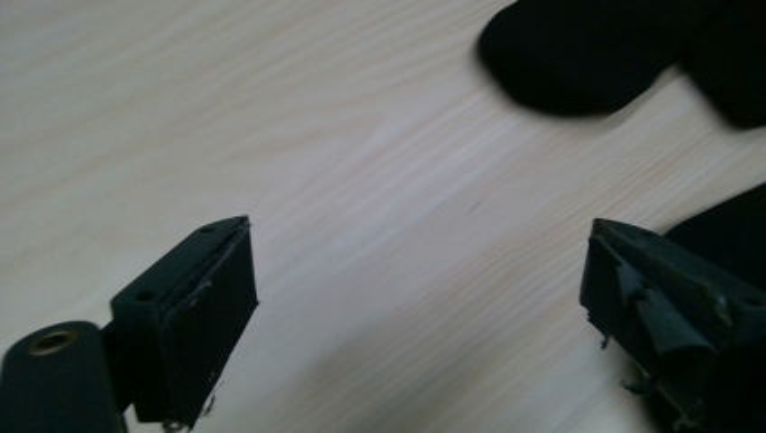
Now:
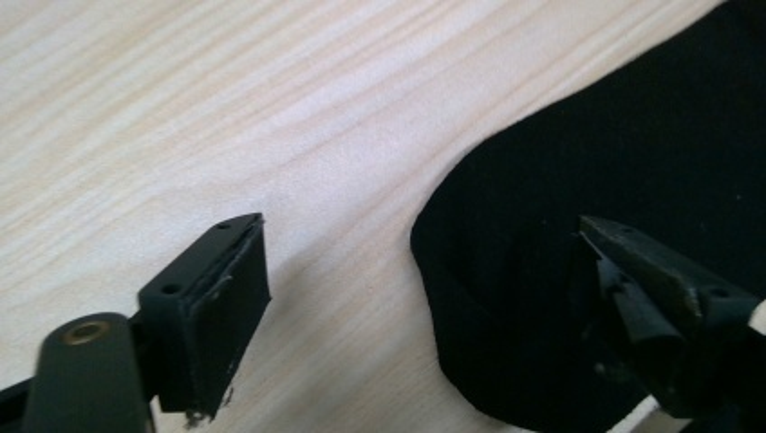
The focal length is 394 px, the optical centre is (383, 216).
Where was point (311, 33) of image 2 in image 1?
[392, 28]
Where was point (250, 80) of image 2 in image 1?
[353, 51]
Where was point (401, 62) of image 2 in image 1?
[452, 43]
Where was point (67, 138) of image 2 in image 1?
[238, 78]
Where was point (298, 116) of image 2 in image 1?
[385, 70]
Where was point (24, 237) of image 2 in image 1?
[210, 128]
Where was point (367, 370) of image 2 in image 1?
[434, 208]
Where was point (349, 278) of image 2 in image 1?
[420, 156]
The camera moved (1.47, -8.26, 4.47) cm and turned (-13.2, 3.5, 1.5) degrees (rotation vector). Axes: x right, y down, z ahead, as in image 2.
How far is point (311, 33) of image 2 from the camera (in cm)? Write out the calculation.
Same point in image 1: (392, 28)
Lens distortion: small
With the camera's turn undone = (392, 28) rotated by (13.2, -3.5, -1.5) degrees = (360, -100)
Parallax in y = -100 - 33 = -133 px
Pixels from centre = -100 - 216 = -316 px
Depth = (focal length * move down - pixels from centre * move ahead) / parallax = (394 * (-8.26) - (-316) * 4.47) / (-133) = (-3254.44 - (-1412.52)) / (-133) = -1841.92 / (-133) = 13.8 cm
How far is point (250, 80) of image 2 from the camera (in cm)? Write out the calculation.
Same point in image 1: (353, 51)
Lens distortion: small
With the camera's turn undone = (353, 51) rotated by (13.2, -3.5, -1.5) degrees = (316, -70)
Parallax in y = -70 - 80 = -150 px
Pixels from centre = -70 - 216 = -286 px
Depth = (focal length * move down - pixels from centre * move ahead) / parallax = (394 * (-8.26) - (-286) * 4.47) / (-150) = (-3254.44 - (-1278.42)) / (-150) = -1976.02 / (-150) = 13.2 cm
